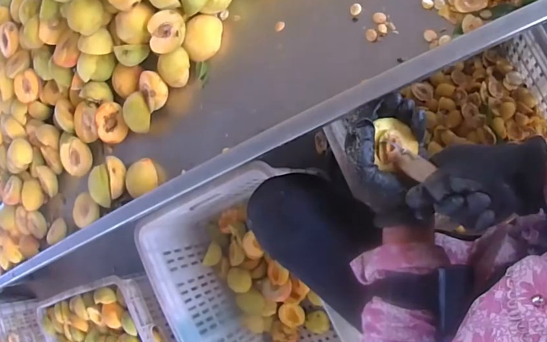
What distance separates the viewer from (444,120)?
2.172ft

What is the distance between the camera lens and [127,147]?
63.2 centimetres

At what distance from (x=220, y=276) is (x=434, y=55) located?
722 mm

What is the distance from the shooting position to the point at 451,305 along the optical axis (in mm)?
347

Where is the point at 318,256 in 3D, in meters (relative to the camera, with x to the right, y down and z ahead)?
(0.045, 0.092, 0.426)

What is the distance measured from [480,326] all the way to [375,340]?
13.2 cm

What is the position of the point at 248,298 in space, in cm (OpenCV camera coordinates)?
(-7.1, 28.9, 88.7)

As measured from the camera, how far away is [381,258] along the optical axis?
39.0 cm

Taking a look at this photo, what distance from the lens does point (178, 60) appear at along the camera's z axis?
53.8 centimetres

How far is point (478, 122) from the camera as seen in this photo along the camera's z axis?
61.4 cm

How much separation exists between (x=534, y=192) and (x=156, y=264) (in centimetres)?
70.9

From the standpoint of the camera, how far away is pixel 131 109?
0.575 metres

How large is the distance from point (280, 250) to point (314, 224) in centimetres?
5.3

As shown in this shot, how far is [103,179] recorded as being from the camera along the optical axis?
589 millimetres

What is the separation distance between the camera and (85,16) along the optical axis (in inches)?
20.03

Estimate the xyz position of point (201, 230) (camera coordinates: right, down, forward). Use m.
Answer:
(-0.175, 0.140, 0.932)
